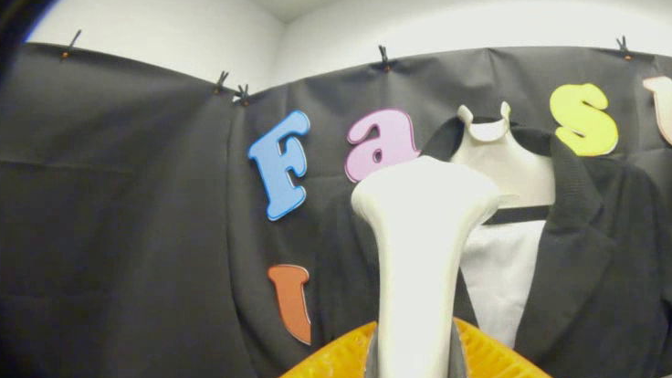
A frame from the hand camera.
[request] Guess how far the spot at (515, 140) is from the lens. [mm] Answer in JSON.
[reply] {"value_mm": 269}
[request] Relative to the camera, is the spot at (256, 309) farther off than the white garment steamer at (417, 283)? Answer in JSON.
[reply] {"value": true}
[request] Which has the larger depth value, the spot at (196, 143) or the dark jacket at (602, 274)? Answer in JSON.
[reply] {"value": "spot at (196, 143)"}
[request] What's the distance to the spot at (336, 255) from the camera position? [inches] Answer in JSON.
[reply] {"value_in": 12.1}
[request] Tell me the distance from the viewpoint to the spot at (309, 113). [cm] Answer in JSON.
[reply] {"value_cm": 93.3}
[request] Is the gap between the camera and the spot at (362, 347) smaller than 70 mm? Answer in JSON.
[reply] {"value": false}
